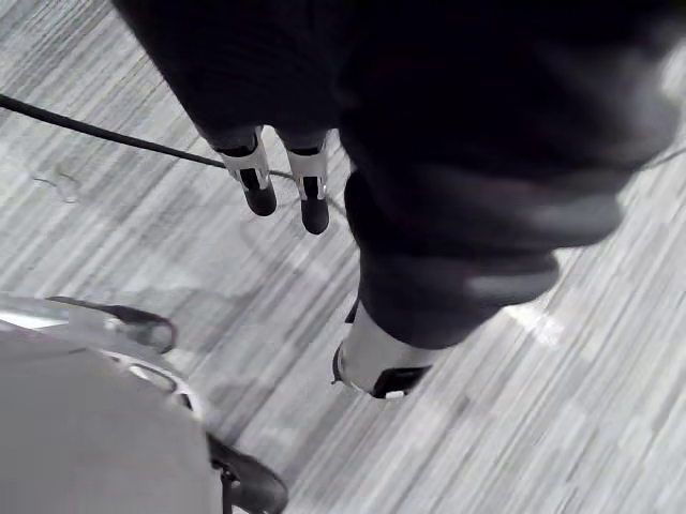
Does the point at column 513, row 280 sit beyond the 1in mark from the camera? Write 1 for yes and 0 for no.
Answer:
1
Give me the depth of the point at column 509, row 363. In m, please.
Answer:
0.699m, roughly.
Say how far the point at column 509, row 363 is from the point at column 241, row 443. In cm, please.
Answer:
Straight line: 55.8cm.
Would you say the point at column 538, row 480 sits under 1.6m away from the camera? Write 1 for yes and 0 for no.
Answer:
1
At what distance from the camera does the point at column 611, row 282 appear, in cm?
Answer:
Around 75.3cm.
